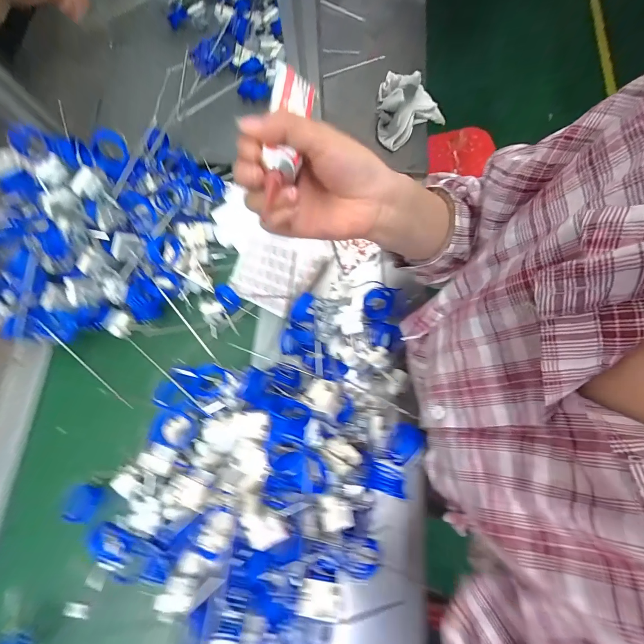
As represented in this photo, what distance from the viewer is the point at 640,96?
0.598ft

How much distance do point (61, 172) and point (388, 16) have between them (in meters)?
0.809

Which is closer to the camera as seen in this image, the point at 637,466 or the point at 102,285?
the point at 637,466

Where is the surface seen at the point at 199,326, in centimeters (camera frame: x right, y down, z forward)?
(-20.1, 0.8, 49.9)

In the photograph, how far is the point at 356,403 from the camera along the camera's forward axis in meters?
0.416

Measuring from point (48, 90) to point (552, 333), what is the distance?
1.177 meters

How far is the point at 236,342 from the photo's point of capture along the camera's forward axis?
0.494m

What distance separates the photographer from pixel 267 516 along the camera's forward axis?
0.927ft

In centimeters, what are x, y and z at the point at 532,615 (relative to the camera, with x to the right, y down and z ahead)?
(14.0, 19.4, 20.1)

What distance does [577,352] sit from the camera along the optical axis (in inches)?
6.38

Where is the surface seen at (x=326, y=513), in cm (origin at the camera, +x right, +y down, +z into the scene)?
(0.5, 21.5, 34.2)

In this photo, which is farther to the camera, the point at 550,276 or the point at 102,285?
the point at 102,285

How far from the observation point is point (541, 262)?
0.195m

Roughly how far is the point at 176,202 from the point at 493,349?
49.8cm

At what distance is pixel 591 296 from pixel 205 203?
517 mm

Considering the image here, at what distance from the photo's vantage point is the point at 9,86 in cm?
46.4

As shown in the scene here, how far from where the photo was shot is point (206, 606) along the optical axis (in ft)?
1.051

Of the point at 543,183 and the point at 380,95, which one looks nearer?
the point at 543,183

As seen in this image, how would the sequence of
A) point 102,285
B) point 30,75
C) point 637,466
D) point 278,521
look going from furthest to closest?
point 30,75, point 102,285, point 278,521, point 637,466

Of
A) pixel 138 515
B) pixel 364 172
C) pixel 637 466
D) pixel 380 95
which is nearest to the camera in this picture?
pixel 637 466

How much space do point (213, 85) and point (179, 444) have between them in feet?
2.060

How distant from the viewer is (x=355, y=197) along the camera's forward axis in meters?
0.216

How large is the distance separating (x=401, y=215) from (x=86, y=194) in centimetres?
42.8
